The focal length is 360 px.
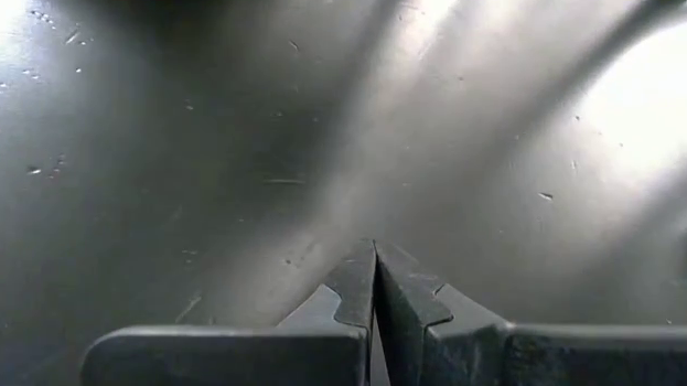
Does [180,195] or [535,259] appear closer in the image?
[180,195]

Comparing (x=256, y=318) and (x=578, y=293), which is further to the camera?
(x=578, y=293)

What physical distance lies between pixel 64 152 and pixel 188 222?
49 millimetres

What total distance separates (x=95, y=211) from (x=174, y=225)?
0.078 ft

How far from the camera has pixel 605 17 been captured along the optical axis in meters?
0.308

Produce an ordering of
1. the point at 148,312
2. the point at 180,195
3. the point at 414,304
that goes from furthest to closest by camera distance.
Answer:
the point at 180,195 → the point at 148,312 → the point at 414,304

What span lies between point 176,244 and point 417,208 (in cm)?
9.7

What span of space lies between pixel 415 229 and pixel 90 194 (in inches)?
4.75

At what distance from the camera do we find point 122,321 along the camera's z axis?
0.104 metres

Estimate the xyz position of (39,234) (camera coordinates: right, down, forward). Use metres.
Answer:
(-0.092, 0.013, 0.107)

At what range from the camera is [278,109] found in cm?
15.7

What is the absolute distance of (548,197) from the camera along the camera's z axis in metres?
0.186

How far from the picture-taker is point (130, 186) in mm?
123

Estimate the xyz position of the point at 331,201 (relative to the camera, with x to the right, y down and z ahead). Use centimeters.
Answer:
(-0.5, 0.3, 14.6)

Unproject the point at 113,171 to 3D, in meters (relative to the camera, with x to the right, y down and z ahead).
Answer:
(-0.081, -0.008, 0.124)

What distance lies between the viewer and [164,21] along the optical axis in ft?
0.518

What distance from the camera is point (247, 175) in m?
0.138

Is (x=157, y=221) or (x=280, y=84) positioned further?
(x=280, y=84)

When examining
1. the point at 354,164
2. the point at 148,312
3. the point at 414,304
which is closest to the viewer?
the point at 414,304

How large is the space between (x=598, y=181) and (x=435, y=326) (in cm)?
20.1

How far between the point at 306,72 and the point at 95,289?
0.123 m

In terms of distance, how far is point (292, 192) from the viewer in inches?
5.57

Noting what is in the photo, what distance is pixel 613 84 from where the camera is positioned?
26.1 cm
